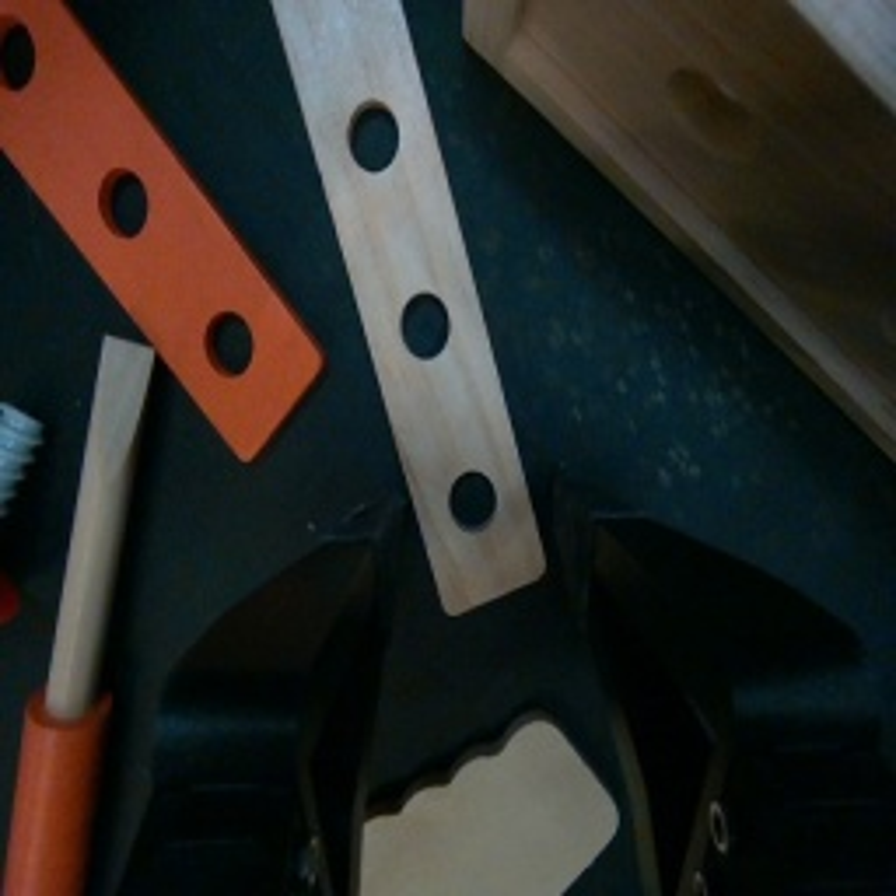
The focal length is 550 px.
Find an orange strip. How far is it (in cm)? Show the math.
Pixel: (145, 229)
Edge pixels: (87, 259), (191, 182)
Apparent span = √((191 − 87)² + (259 − 182)²) = 129 px
Physical span ≈ 3.0 cm
Distance = focal length × physical span ÷ apparent span = 550 × 3.0 ÷ 129 = 12.8 cm
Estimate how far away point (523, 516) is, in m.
0.141
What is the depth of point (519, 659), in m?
0.149
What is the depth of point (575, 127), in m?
0.123
